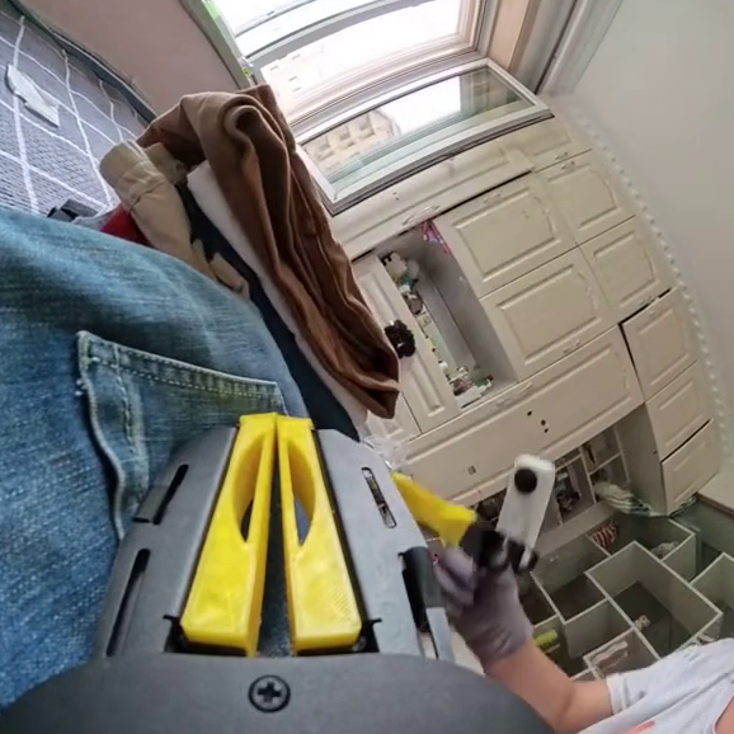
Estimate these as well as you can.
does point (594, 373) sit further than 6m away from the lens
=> Nope
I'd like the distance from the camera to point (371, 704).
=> 4.0cm
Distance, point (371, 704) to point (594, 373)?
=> 337.5cm
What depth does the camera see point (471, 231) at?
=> 288.8cm
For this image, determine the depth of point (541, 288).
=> 286.0cm
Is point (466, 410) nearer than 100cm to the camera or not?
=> Nope
